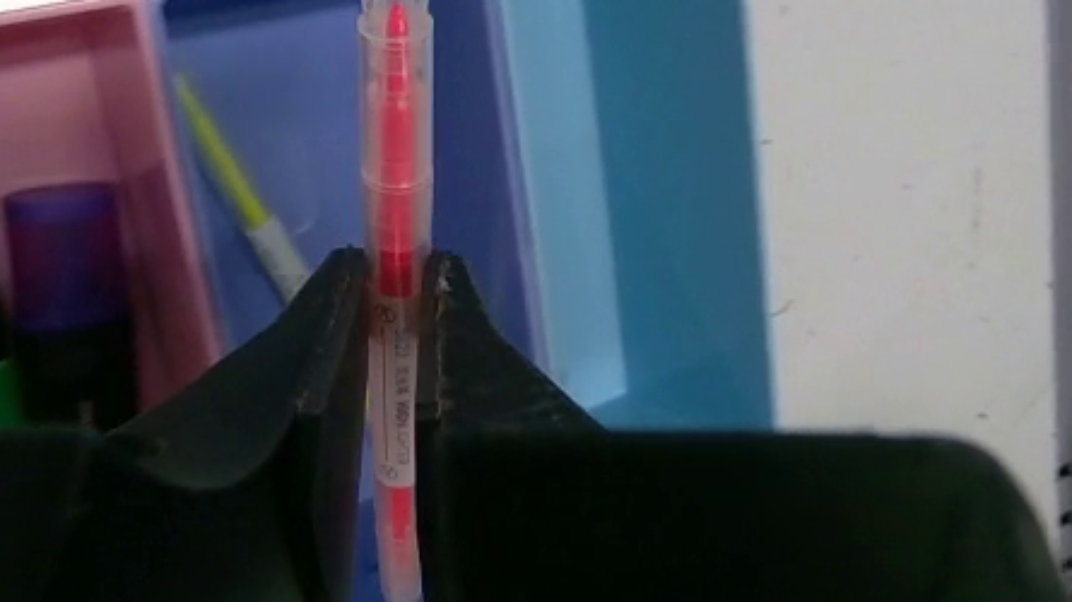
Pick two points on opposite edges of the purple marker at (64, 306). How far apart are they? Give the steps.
True size ≈ 2.6 cm
Endpoints: (12, 310), (128, 303)
Size in the image = sqrt((128 - 12)^2 + (310 - 303)^2) = 116 px
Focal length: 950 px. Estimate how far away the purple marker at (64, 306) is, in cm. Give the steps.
Distance = focal length * true size / size in the image = 950 * 2.6 / 116 = 21.3 cm
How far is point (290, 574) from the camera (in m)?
0.079
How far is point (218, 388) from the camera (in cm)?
9.1
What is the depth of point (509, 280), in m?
0.229
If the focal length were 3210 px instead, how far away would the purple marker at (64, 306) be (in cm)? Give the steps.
Distance = focal length * true size / size in the image = 3210 * 2.6 / 116 = 71.9 cm
